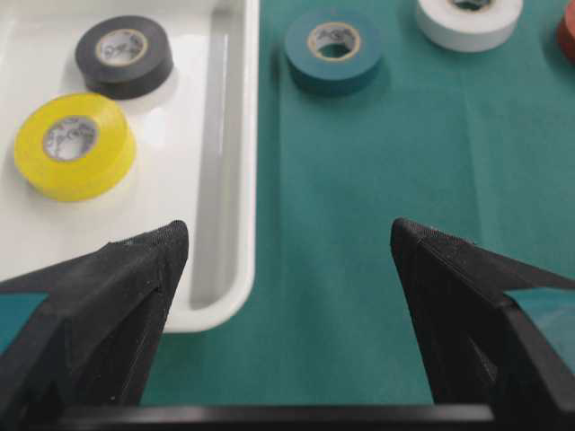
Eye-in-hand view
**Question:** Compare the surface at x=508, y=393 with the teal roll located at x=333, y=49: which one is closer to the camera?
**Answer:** the surface at x=508, y=393

